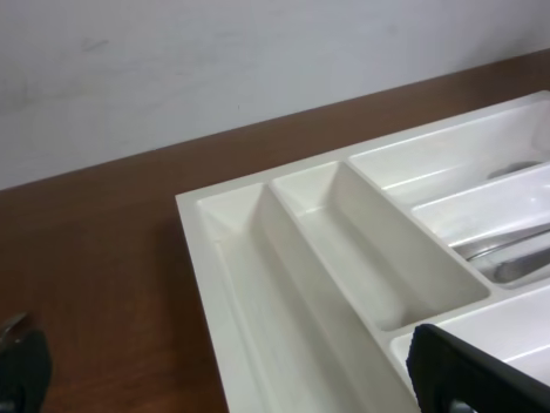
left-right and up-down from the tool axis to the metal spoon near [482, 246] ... 210 mm right, then 94 mm down
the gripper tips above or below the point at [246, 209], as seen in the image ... below
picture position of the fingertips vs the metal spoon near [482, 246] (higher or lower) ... lower
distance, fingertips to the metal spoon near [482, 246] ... 306 mm
